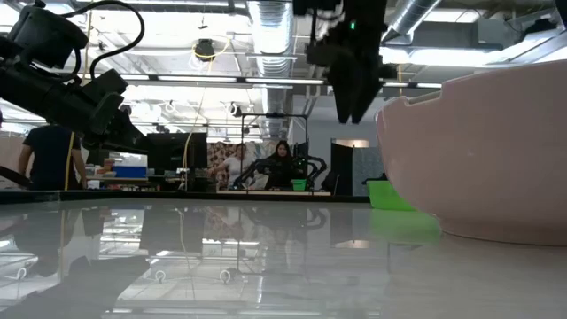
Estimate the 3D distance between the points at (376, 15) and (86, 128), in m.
0.41
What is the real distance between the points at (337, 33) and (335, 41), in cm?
1.2
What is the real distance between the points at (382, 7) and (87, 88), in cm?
43.1
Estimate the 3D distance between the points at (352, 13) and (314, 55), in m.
0.09
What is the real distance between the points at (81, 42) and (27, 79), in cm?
9.0
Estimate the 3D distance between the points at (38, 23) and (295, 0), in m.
0.35
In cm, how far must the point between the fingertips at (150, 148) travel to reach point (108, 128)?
8.6
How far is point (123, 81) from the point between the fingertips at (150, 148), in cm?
11.1
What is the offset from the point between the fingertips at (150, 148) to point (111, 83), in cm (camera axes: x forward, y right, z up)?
-4.7, -3.8, 9.7
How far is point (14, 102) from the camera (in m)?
0.39
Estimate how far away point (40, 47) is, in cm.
38.2
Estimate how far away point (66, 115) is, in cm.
40.3
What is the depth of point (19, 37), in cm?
39.2
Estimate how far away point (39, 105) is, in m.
0.39
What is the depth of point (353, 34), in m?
0.40
